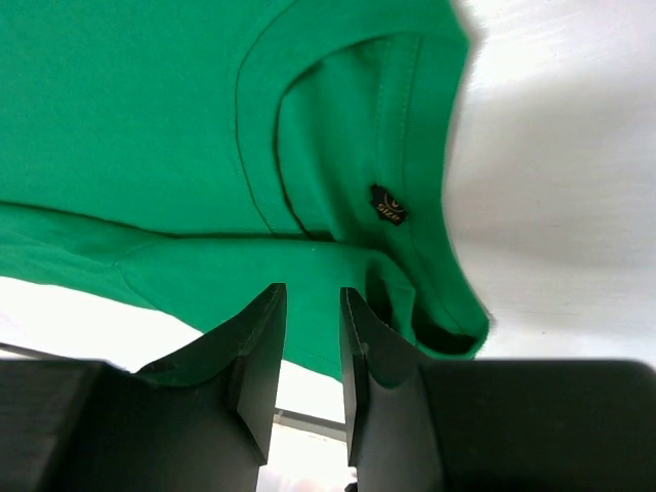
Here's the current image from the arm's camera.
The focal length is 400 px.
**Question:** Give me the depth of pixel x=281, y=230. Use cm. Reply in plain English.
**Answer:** 20.8 centimetres from the camera.

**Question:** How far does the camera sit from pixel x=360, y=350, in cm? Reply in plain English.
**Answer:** Maybe 8.7 centimetres.

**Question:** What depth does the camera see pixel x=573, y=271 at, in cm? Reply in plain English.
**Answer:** Close to 16.4 centimetres.

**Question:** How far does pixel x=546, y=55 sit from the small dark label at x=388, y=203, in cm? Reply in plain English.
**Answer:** Approximately 7.2 centimetres.

